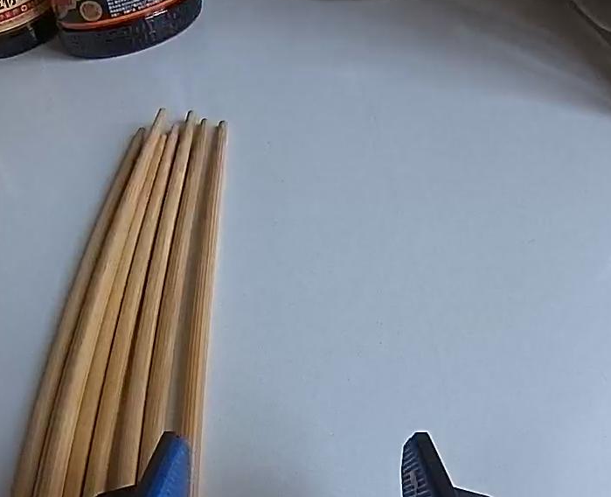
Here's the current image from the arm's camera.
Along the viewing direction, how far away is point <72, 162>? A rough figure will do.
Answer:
250 mm
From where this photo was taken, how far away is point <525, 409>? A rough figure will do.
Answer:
159 mm
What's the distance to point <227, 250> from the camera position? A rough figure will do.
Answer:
207 mm
